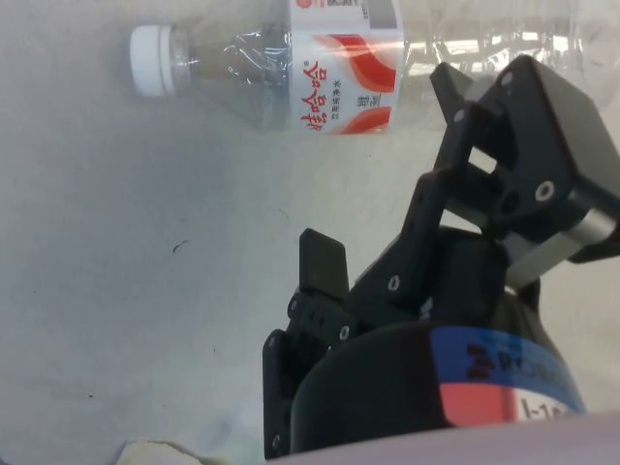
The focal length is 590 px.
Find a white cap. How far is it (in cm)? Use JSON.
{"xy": [149, 47], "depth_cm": 26.7}
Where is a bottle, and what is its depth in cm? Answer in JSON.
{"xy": [327, 67], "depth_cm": 25.6}
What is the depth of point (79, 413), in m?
0.557
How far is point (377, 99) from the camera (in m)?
0.268
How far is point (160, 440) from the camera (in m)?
0.598
